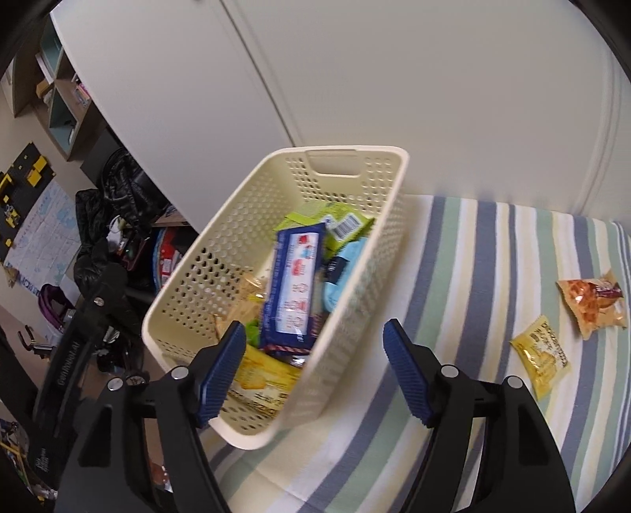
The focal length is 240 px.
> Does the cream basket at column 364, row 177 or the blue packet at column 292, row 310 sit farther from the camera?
That would be the cream basket.
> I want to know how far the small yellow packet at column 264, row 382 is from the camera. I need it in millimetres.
Estimated at 167 mm.
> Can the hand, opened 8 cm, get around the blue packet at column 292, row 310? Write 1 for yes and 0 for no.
1
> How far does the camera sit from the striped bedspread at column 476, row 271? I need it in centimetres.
It's 22.7 cm away.
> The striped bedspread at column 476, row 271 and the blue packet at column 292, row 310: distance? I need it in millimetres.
It's about 204 mm.
